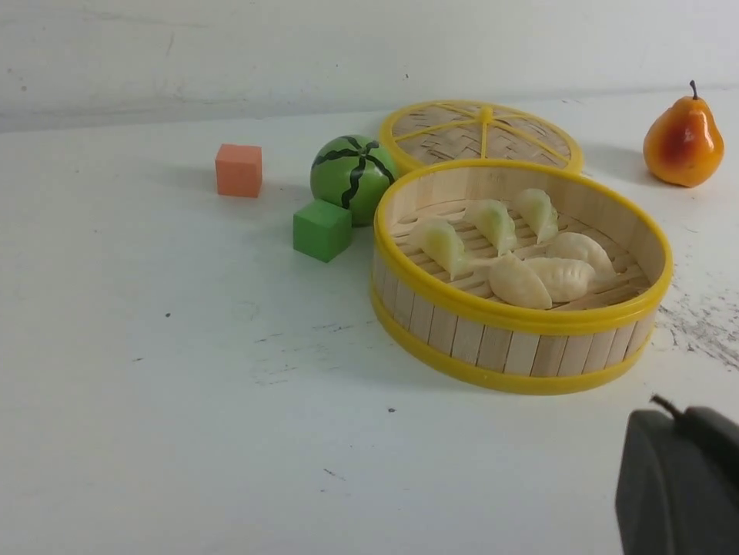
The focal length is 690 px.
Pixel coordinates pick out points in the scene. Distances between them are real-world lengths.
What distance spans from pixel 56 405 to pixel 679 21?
2.861 feet

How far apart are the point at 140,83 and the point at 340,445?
0.492 metres

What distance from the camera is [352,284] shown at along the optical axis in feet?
1.785

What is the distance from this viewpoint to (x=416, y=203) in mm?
574

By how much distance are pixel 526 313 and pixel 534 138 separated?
1.183 ft

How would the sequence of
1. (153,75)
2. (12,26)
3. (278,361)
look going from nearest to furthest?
(278,361) < (12,26) < (153,75)

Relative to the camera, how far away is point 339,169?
0.571 meters

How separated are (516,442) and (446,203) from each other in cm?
24.0

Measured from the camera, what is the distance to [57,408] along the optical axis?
424 millimetres

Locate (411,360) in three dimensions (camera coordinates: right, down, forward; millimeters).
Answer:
(29, 57, 477)

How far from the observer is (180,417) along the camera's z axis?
1.387ft

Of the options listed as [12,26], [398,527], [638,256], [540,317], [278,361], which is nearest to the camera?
[398,527]

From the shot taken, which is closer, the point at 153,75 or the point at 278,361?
the point at 278,361

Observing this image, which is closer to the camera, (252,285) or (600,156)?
(252,285)

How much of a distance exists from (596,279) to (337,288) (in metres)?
0.195

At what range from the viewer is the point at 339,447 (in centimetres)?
41.1

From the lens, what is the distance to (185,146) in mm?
720

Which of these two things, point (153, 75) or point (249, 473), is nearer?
point (249, 473)

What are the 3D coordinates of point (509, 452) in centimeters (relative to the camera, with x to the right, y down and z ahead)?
(8.5, 10.6, 41.7)

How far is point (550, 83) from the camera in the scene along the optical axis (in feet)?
2.967

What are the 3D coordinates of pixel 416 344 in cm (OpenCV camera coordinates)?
(3.3, 4.6, 47.6)

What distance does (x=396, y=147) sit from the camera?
0.706 metres

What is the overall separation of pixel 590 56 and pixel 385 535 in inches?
28.98
